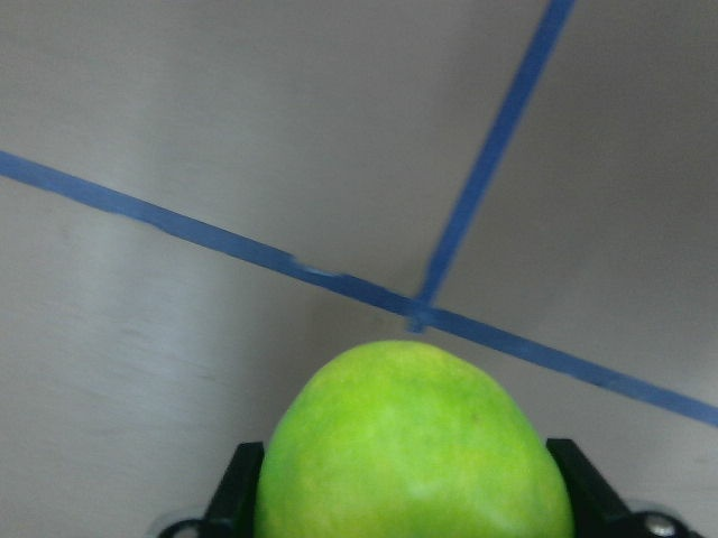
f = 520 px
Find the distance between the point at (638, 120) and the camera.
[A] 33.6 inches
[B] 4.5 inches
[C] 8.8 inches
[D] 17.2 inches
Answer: [C] 8.8 inches
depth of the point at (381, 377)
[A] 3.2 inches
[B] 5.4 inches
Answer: [B] 5.4 inches
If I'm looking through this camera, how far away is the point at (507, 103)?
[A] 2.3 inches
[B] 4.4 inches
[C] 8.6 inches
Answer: [C] 8.6 inches
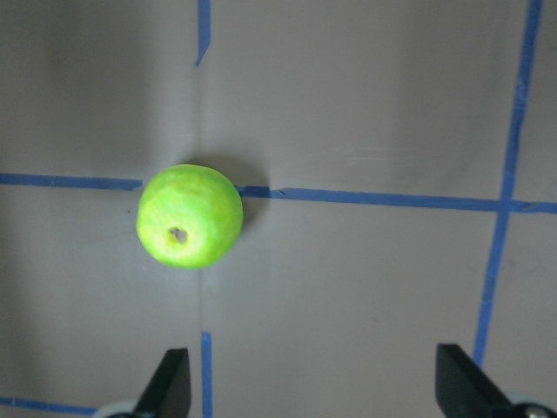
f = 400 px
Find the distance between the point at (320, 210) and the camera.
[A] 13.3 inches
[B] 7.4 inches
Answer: [A] 13.3 inches
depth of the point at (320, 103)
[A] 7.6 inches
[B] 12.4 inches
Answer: [B] 12.4 inches
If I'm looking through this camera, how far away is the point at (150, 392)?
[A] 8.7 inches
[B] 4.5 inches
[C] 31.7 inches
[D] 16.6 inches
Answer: [B] 4.5 inches
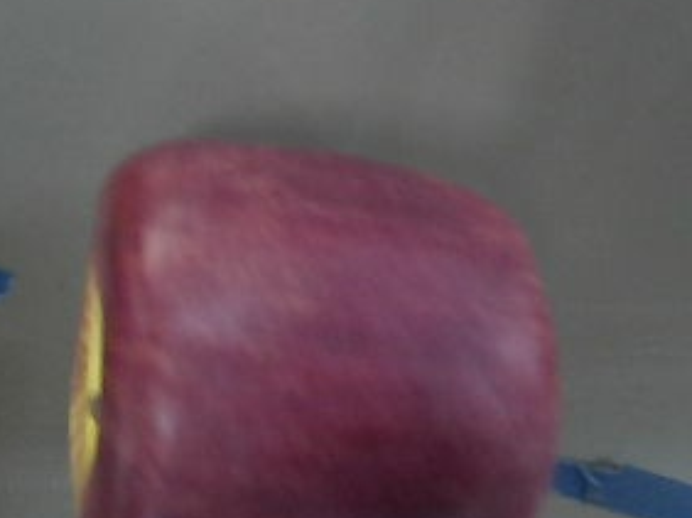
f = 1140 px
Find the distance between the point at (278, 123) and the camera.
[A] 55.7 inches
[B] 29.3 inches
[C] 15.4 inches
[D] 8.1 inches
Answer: [D] 8.1 inches
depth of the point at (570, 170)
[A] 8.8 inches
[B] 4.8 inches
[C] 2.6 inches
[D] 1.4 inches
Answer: [A] 8.8 inches
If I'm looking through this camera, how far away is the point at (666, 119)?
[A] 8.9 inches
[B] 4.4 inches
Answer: [A] 8.9 inches
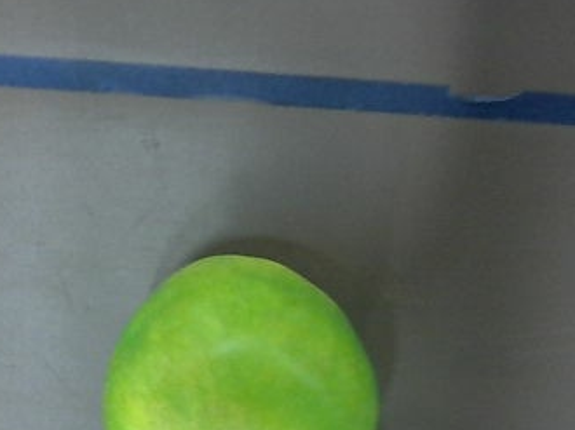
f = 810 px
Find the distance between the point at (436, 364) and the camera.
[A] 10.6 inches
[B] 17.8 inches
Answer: [A] 10.6 inches
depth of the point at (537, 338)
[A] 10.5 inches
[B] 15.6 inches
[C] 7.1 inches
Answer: [A] 10.5 inches
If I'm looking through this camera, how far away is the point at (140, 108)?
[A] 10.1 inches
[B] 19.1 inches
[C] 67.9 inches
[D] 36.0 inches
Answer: [A] 10.1 inches
